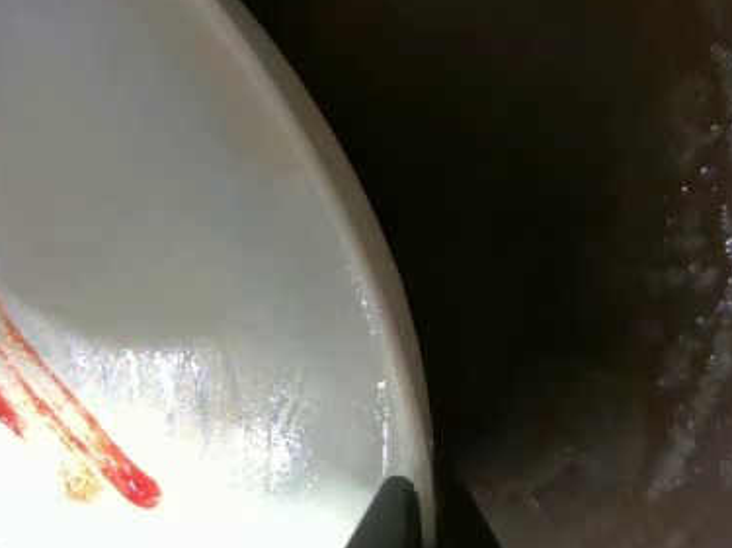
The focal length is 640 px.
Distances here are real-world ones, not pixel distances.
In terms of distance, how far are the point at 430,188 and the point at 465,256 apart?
1.1cm

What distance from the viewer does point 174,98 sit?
0.316 feet

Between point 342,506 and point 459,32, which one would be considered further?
point 342,506

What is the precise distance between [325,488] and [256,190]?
0.168ft

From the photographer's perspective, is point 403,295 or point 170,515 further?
point 170,515

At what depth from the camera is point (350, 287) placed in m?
0.095

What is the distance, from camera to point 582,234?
0.260ft

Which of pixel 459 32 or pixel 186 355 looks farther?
pixel 186 355

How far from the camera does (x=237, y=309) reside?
0.342 ft

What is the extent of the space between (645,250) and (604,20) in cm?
2.8

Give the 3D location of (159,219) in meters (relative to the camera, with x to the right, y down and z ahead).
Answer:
(-0.033, -0.009, 0.105)

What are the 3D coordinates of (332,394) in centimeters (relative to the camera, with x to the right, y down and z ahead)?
(-0.5, 1.9, 10.2)

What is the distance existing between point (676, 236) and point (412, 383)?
0.042 m

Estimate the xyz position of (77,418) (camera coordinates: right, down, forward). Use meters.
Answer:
(-0.057, 0.028, 0.130)

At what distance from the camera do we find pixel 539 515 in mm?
98

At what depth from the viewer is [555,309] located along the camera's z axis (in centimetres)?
8.5

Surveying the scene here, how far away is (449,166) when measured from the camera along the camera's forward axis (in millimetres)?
84

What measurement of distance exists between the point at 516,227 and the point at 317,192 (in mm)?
29

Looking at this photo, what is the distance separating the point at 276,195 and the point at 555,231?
0.041 meters

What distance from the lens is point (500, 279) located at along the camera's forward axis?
87 millimetres

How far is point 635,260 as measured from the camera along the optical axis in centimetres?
7.8
